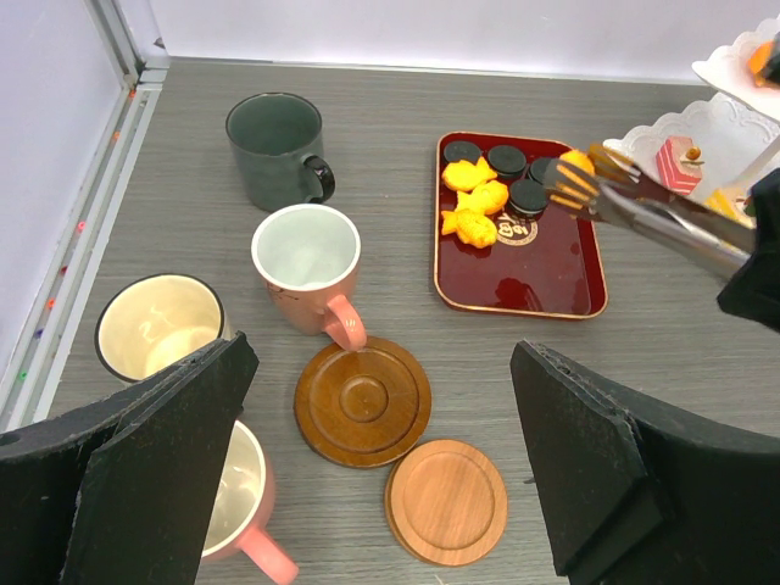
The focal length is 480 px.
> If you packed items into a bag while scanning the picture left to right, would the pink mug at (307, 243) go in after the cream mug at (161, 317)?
Yes
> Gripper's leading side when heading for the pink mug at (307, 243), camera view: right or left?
Left
